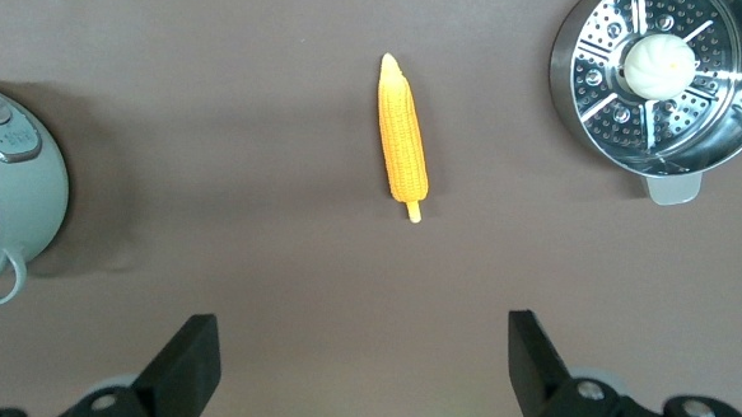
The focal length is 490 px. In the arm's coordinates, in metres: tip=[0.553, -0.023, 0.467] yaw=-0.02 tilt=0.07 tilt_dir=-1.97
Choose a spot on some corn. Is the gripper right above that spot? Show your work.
Corn: pixel (401, 139)
Going straight down, the gripper lands at: (394, 127)
Offset right in the picture ≈ 0.009 m
Offset up in the picture ≈ -0.014 m
Picture right, in the arm's axes = (cos(yaw), sin(yaw)) = (cos(-0.02), sin(-0.02)) = (1.000, -0.020)
Picture up, in the arm's axes = (-sin(yaw), cos(yaw)) = (0.020, 1.000)
Move = offset right × picture right + offset up × picture up = 0.009 × (1.000, -0.020) + (-0.014) × (0.020, 1.000) = (0.009, -0.014) m
Goal = tip + move = (0.553, -0.023) + (0.009, -0.014) = (0.562, -0.037) m
Length of the move = √(0.009² + (-0.014)²) = 0.017 m
Lined up (within 0.02 m)? 0.017 < 0.02, so yes
